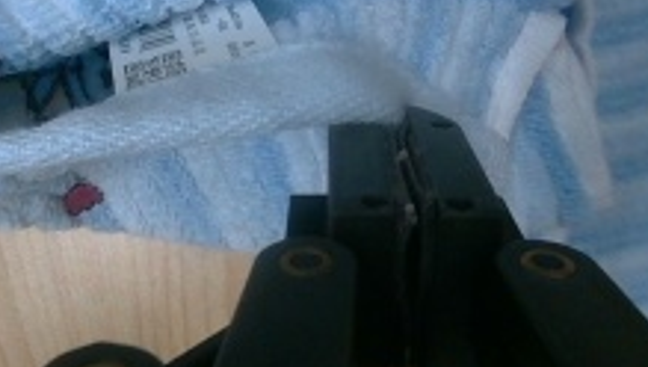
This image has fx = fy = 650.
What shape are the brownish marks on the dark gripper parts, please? Round rings
Is the spot at (608, 90) at a shallower depth than the sewn-in label near (193, 48)? No.
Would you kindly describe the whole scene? A dark gripper is positioned at a pale strap in front of soft blue and white striped fabric. A white label with dark printing is visible on the fabric, along with a small reddish-pink patch. Part of a light wood-grain surface shows at the lower left.
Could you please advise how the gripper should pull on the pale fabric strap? Gently and slowly, without yanking.
